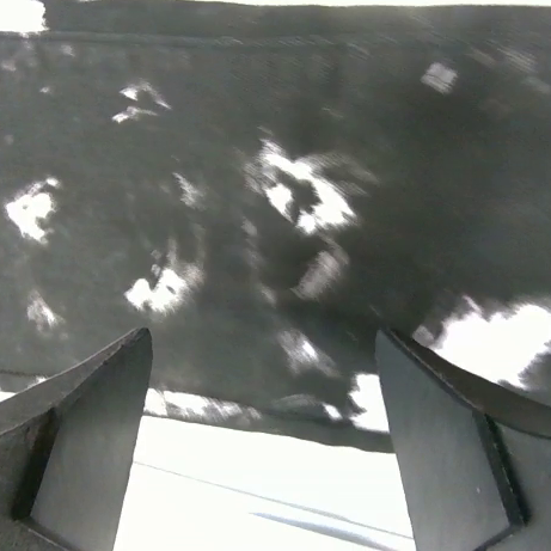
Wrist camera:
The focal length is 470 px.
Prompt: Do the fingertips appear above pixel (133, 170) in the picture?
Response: no

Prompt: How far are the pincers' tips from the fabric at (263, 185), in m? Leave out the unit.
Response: 0.054

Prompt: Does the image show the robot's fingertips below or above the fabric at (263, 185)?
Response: below

